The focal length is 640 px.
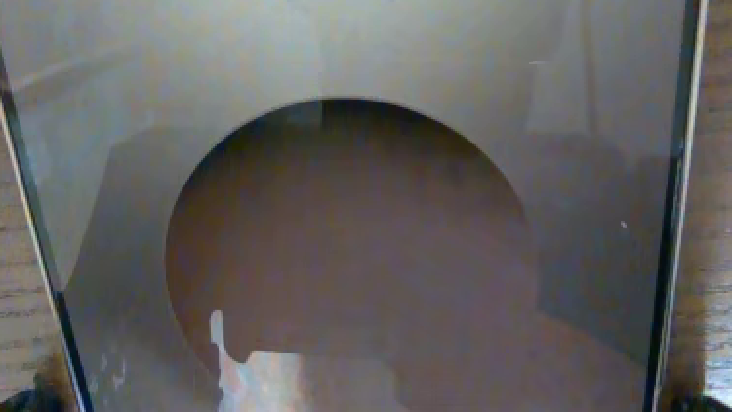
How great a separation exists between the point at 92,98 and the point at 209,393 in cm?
4.2

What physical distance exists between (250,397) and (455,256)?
0.113ft

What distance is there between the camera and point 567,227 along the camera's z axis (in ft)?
0.250

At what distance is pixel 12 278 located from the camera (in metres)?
0.090

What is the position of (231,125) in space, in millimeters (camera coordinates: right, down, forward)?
(-15, -9, 72)

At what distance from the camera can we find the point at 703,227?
0.082 meters

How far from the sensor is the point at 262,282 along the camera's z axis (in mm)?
81

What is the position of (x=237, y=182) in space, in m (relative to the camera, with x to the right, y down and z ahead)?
(-0.015, -0.003, 0.075)

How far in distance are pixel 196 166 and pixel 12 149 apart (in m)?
0.022

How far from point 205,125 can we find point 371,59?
0.066ft

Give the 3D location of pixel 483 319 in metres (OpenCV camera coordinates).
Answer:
(0.015, 0.015, 0.081)

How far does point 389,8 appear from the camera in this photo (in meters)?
0.066

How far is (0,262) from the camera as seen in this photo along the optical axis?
90mm

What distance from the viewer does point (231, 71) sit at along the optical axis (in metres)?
0.070

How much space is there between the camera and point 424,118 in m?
0.071

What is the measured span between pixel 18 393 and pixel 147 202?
38mm

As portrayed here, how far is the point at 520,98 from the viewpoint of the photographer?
0.070 meters
